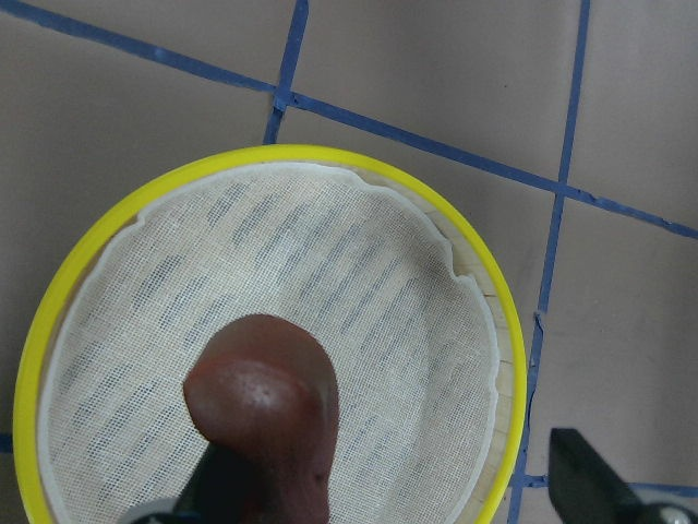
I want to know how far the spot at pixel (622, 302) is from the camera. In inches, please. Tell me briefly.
17.5 in, roughly.
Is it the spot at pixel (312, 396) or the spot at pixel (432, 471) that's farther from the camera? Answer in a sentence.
It would be the spot at pixel (432, 471).
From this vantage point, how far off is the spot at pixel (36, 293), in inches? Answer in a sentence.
I'd say 11.1 in.
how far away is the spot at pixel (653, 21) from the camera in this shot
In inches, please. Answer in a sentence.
The spot at pixel (653, 21) sits about 18.5 in away.
